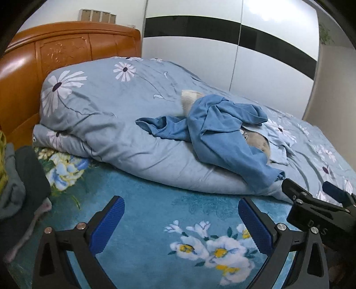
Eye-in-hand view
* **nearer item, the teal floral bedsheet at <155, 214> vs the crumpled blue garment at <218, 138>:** The teal floral bedsheet
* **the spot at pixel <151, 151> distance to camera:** 314mm
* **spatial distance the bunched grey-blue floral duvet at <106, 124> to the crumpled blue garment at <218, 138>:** 284mm
